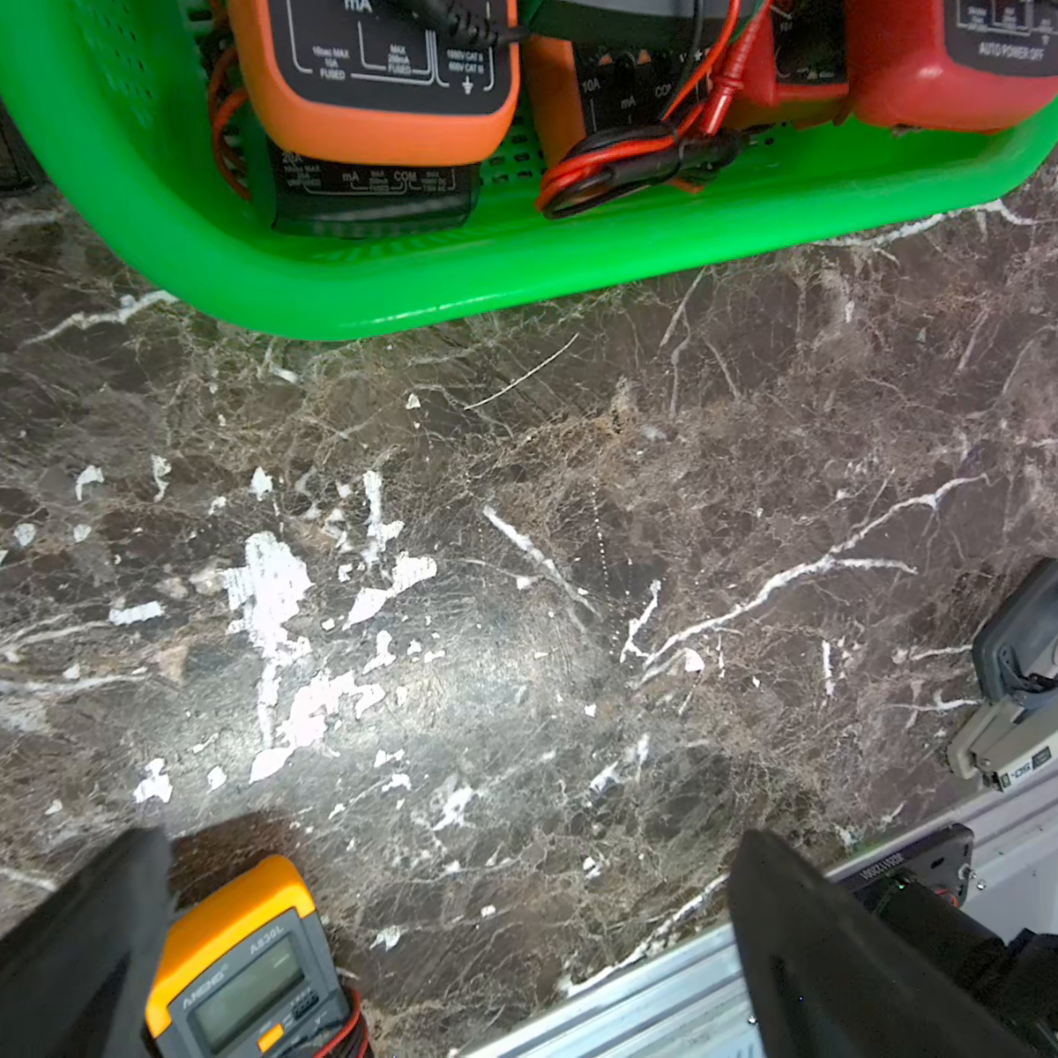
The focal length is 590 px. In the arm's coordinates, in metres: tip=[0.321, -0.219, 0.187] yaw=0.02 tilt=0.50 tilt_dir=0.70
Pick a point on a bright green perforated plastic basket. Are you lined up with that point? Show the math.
Bright green perforated plastic basket: pixel (94, 63)
Spot straight below the gripper: (288, 591)
Gap right in the picture ≈ -0.049 m
Gap up in the picture ≈ 0.141 m
Picture right, in the arm's axes = (cos(yaw), sin(yaw)) = (cos(0.02), sin(0.02)) = (1.000, 0.020)
Picture up, in the arm's axes = (-sin(yaw), cos(yaw)) = (-0.020, 1.000)
Move = gap right × picture right + gap up × picture up = -0.049 × (1.000, 0.020) + 0.141 × (-0.020, 1.000) = (-0.052, 0.140) m
Goal = tip + move = (0.321, -0.219) + (-0.052, 0.140) = (0.269, -0.079) m
Distance to move = √((-0.052)² + 0.140²) = 0.149 m
Lined up (within 0.02 m)? 0.149 ≥ 0.02, so no
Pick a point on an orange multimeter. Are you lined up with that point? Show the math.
Orange multimeter: pixel (365, 93)
Spot straight below the gripper: (288, 591)
Gap right in the picture ≈ 0.012 m
Gap up in the picture ≈ 0.144 m
Picture right, in the arm's axes = (cos(yaw), sin(yaw)) = (cos(0.02), sin(0.02)) = (1.000, 0.020)
Picture up, in the arm's axes = (-sin(yaw), cos(yaw)) = (-0.020, 1.000)
Move = gap right × picture right + gap up × picture up = 0.012 × (1.000, 0.020) + 0.144 × (-0.020, 1.000) = (0.009, 0.144) m
Goal = tip + move = (0.321, -0.219) + (0.009, 0.144) = (0.330, -0.075) m
Distance to move = √(0.009² + 0.144²) = 0.144 m
Lined up (within 0.02 m)? 0.144 ≥ 0.02, so no
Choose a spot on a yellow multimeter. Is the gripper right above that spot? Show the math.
Yellow multimeter: pixel (248, 994)
Spot straight below the gripper: (288, 591)
Gap right in the picture ≈ -0.027 m
Gap up in the picture ≈ -0.145 m
Picture right, in the arm's axes = (cos(yaw), sin(yaw)) = (cos(0.02), sin(0.02)) = (1.000, 0.020)
Picture up, in the arm's axes = (-sin(yaw), cos(yaw)) = (-0.020, 1.000)
Move = gap right × picture right + gap up × picture up = -0.027 × (1.000, 0.020) + (-0.145) × (-0.020, 1.000) = (-0.024, -0.146) m
Goal = tip + move = (0.321, -0.219) + (-0.024, -0.146) = (0.297, -0.365) m
Distance to move = √((-0.024)² + (-0.146)²) = 0.148 m
Lined up (within 0.02 m)? 0.148 ≥ 0.02, so no
